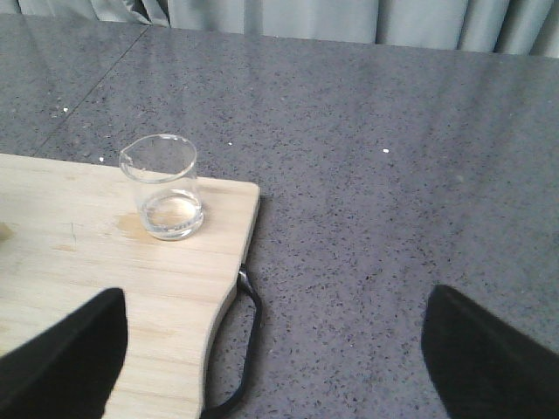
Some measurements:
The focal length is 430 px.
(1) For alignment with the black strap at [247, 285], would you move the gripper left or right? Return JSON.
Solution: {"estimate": "left"}
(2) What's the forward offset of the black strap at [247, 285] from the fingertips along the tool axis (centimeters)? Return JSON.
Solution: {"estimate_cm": 15.0}
